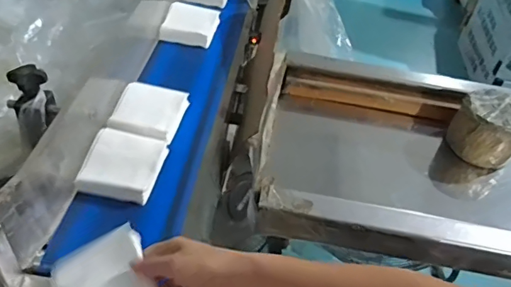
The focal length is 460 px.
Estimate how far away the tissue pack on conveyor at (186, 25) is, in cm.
88.0
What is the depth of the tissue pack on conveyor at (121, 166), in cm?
61.9
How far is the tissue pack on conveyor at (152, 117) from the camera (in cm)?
69.1
